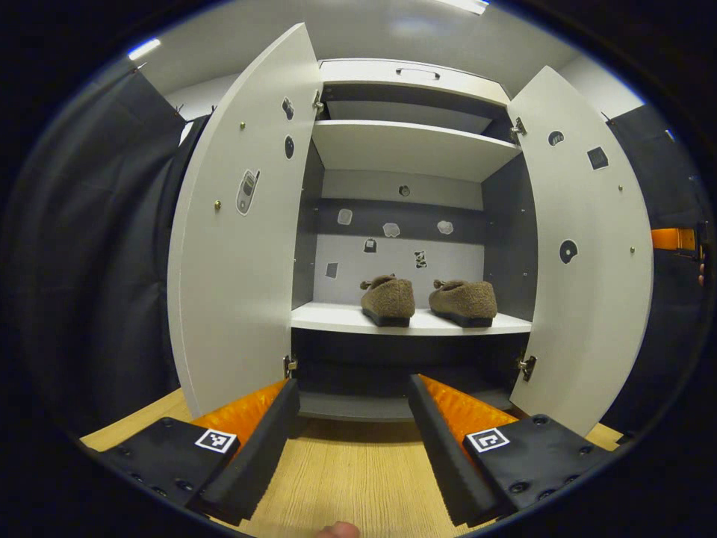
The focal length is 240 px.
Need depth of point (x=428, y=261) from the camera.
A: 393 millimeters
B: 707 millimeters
B
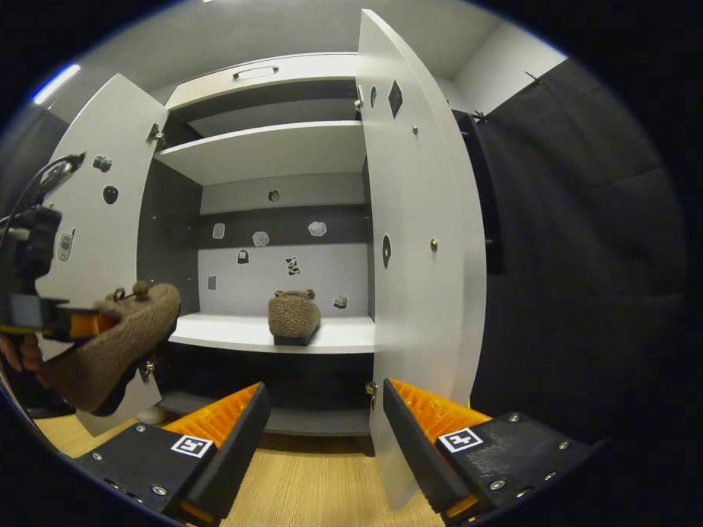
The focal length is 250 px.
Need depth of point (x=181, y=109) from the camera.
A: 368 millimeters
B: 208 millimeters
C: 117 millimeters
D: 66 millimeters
A
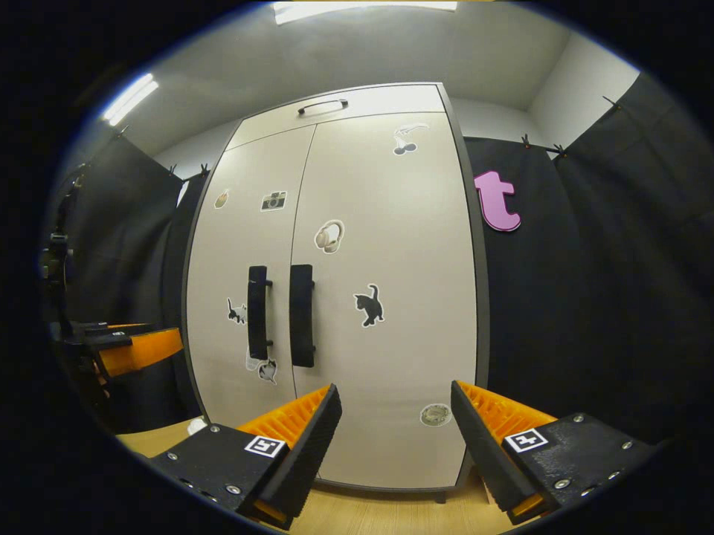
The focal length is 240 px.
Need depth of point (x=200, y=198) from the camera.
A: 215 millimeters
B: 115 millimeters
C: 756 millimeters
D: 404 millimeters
D
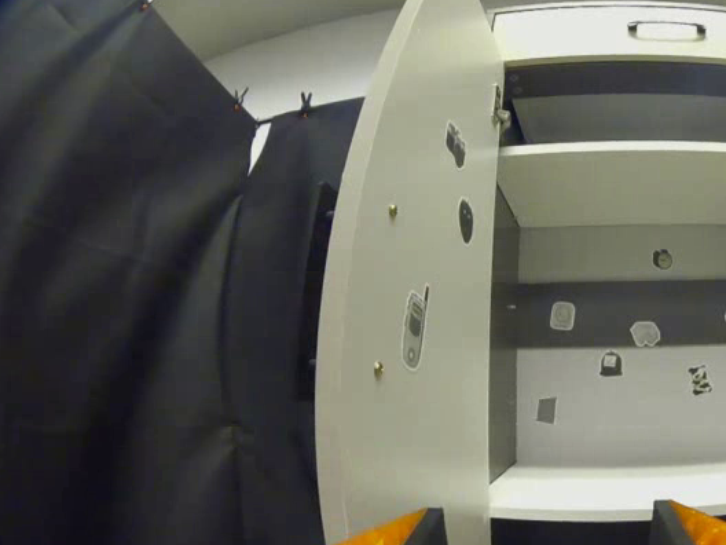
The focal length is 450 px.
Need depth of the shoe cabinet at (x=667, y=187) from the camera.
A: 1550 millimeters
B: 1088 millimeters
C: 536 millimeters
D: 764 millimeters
C
